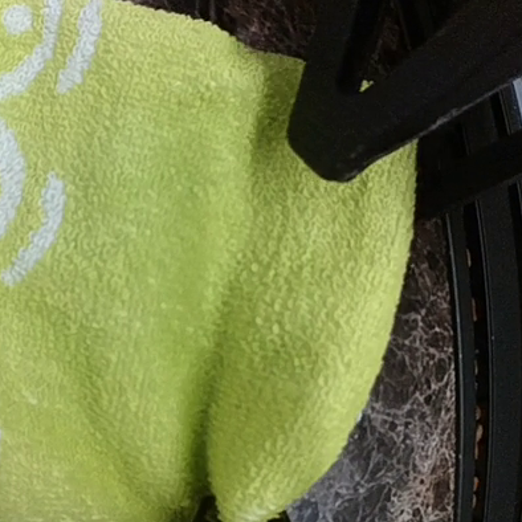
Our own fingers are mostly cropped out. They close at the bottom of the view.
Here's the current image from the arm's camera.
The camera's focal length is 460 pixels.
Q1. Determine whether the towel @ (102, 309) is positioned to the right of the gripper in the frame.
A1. No.

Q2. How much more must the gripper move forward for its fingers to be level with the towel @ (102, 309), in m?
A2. 0.012

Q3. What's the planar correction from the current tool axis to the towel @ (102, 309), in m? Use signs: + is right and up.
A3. -0.027, 0.046

